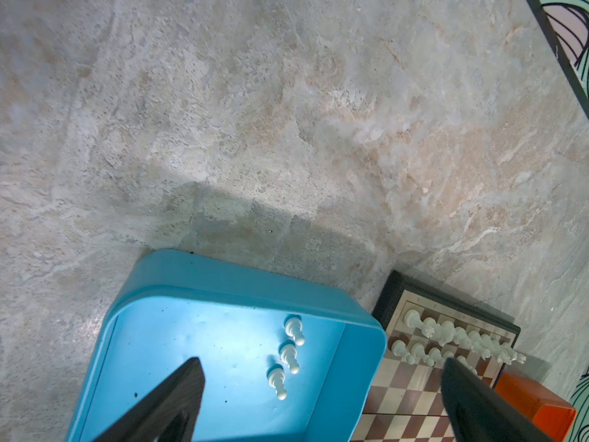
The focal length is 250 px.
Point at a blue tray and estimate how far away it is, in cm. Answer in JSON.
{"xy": [193, 290], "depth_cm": 13.2}
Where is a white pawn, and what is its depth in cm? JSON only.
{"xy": [276, 376], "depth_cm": 22.2}
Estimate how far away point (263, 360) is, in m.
0.220
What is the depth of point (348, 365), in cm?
22.9
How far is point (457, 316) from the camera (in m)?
0.307
